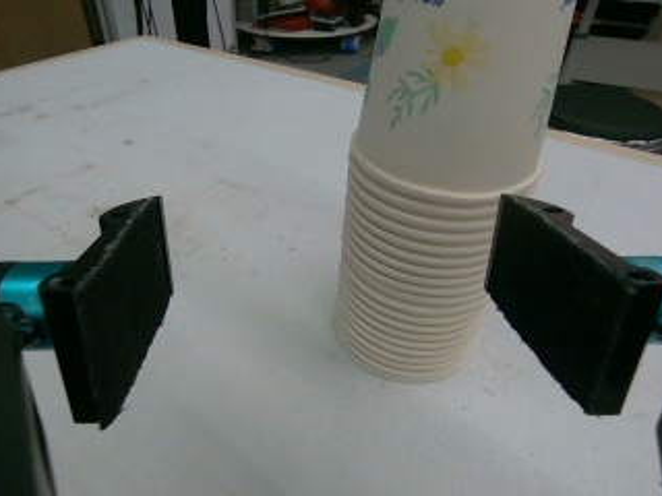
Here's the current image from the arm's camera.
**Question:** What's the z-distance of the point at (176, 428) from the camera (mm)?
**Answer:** 191

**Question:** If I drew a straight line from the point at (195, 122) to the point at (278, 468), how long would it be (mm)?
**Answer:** 356

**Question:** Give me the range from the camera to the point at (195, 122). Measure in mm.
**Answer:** 440

